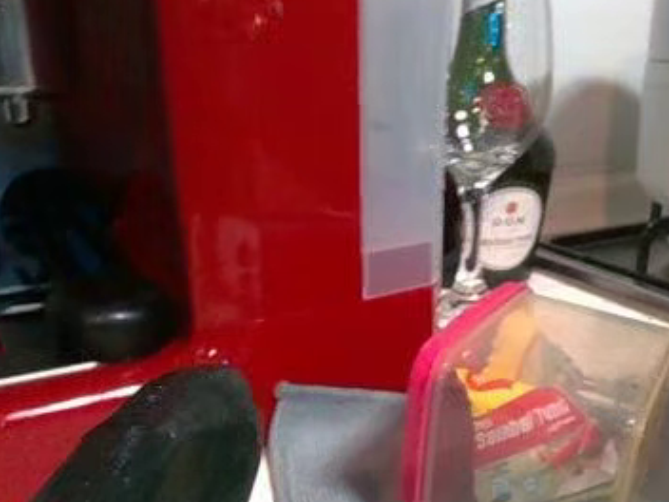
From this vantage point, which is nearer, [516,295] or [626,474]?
[626,474]

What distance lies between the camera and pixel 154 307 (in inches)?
11.78

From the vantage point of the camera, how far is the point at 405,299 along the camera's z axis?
322mm

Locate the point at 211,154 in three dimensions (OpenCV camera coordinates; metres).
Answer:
(-0.041, -0.032, 0.276)

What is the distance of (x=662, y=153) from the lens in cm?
49.5

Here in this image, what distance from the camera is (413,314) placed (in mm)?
326

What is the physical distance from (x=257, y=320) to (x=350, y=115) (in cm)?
8.3

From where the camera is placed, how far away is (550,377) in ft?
0.724

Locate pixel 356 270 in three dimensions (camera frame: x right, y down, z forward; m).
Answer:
(0.009, 0.008, 0.308)

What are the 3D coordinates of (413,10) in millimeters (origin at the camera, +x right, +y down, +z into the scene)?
(31, -91, 302)

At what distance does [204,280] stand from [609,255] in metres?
0.347

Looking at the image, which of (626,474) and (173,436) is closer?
(173,436)

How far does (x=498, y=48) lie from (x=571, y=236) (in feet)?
0.590

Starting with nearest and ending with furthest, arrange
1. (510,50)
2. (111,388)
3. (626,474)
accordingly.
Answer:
(626,474)
(111,388)
(510,50)

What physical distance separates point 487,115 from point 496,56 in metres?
0.045

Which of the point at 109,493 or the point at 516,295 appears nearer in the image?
the point at 109,493

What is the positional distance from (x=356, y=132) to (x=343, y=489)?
5.10 inches

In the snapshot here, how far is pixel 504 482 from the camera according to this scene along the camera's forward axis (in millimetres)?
218

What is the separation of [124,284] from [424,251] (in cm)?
12.0

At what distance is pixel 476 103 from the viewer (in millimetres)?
447

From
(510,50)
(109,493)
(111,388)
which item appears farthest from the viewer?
(510,50)

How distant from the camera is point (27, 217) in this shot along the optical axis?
0.408m

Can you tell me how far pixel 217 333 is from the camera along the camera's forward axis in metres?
0.291
